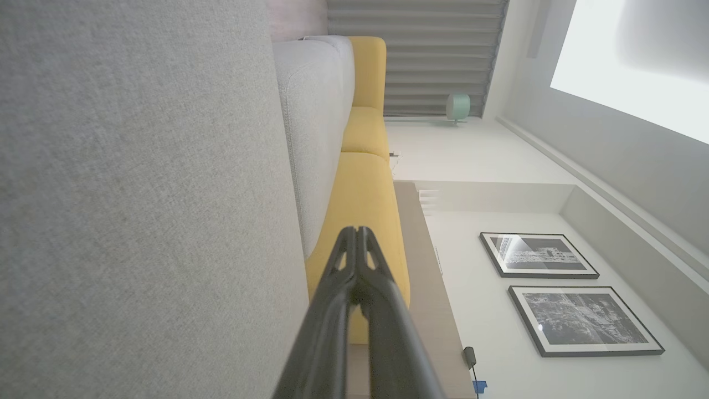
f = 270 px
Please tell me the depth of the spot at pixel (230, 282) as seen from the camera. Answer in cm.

25.3 cm

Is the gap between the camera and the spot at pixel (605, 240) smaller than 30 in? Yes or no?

no

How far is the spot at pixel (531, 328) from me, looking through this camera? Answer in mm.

1324 mm

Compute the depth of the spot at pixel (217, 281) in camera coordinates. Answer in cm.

23.2 cm

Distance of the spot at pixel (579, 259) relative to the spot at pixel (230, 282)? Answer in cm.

222.3 cm

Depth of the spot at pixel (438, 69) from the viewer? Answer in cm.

334.4 cm

